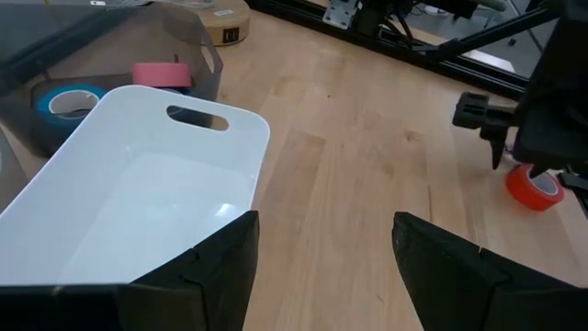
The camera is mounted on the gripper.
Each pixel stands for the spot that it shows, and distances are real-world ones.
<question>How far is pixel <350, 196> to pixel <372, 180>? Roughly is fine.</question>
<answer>Close to 42 millimeters.</answer>
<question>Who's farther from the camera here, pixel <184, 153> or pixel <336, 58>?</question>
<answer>Pixel <336, 58> is further.</answer>
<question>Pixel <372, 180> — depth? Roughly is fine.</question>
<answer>Around 359 millimeters.</answer>
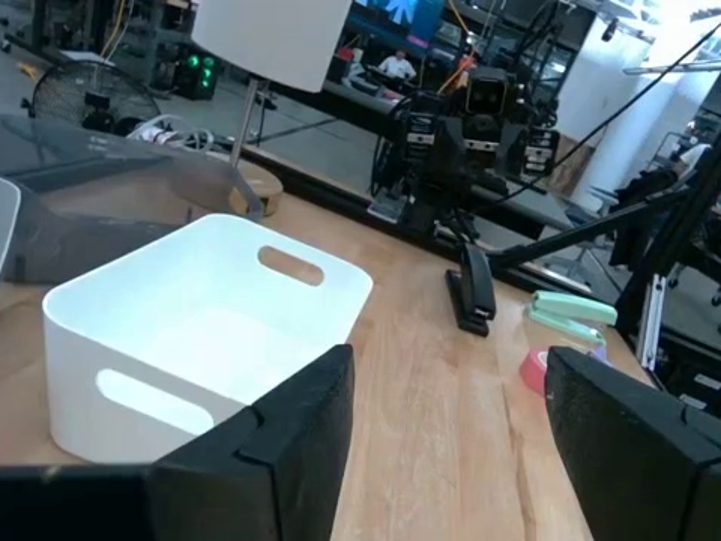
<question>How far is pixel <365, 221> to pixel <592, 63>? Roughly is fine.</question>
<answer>Close to 4296 millimeters.</answer>
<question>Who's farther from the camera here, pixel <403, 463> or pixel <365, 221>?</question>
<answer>Pixel <365, 221> is further.</answer>
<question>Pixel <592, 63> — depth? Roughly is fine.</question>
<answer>Around 4122 millimeters.</answer>
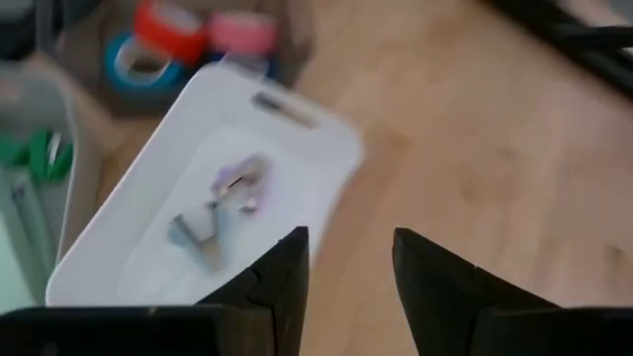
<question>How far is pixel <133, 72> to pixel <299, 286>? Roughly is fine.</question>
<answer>Close to 270 millimeters.</answer>
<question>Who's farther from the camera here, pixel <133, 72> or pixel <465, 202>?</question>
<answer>Pixel <465, 202> is further.</answer>
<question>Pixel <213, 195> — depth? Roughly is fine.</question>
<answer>Around 278 millimeters.</answer>
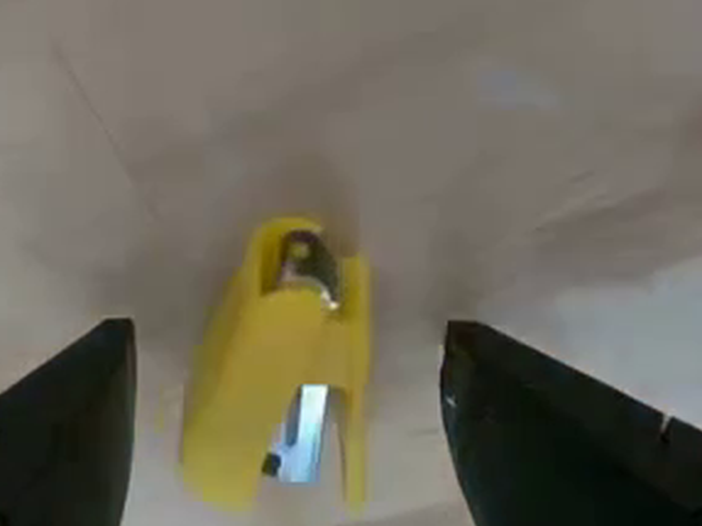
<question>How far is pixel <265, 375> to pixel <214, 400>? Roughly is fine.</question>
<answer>Close to 8 millimeters.</answer>
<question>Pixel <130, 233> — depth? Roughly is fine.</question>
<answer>Around 110 millimeters.</answer>
